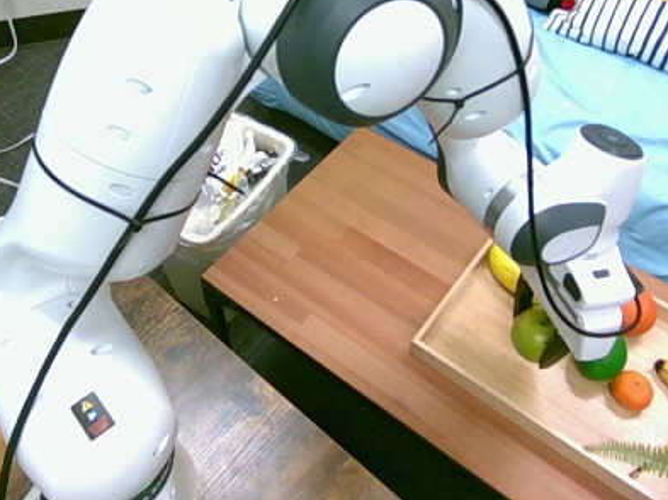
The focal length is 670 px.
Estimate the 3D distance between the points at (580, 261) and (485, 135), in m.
0.297
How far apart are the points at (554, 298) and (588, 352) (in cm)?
7.8
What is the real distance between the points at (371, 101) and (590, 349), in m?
0.535
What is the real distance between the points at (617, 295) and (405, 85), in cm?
49.2
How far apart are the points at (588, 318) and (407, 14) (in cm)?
52.3
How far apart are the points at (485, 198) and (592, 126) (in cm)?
13.5
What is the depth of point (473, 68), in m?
0.478
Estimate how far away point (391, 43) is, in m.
0.358
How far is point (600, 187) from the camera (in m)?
0.682
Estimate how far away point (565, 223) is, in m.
0.660
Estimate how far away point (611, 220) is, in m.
0.715
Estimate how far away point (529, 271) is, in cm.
87.4
